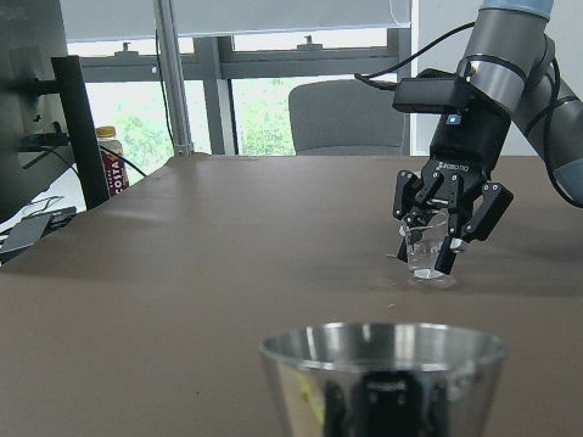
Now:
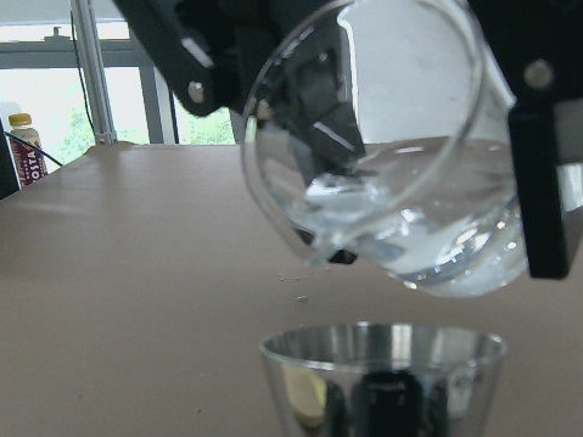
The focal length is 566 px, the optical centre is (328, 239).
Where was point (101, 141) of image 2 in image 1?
[180, 152]
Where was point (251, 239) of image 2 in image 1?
[333, 248]
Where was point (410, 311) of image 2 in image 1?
[500, 323]
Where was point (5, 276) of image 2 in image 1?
[107, 280]
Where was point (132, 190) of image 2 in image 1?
[213, 200]
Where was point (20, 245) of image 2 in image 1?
[116, 250]
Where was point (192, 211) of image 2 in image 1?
[273, 220]
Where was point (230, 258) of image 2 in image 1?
[315, 267]
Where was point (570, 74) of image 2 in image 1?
moved
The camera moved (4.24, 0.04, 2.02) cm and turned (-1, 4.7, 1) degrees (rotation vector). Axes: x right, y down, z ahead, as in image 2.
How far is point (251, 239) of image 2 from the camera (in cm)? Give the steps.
In image 1: (333, 248)
Lens distortion: small
Without the rotation = (333, 248) rotated by (1, -4.7, -1) degrees = (287, 238)
Disparity in x = 287 − 251 = 36 px
Pixels from centre = 287 − 328 = -41 px
Depth = (focal length × move right − pixels from centre × move ahead) / disparity = (566 × 4.24 − (-41) × 2.02) / 36 = (2399.84 − (-82.82)) / 36 = 2482.66 / 36 = 69.0 cm
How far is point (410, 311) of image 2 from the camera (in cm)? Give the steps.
In image 1: (500, 323)
Lens distortion: small
Without the rotation = (500, 323) rotated by (1, -4.7, -1) degrees = (451, 309)
Disparity in x = 451 − 410 = 41 px
Pixels from centre = 451 − 328 = 123 px
Depth = (focal length × move right − pixels from centre × move ahead) / disparity = (566 × 4.24 − 123 × 2.02) / 41 = (2399.84 − 248.46) / 41 = 2151.38 / 41 = 52.5 cm
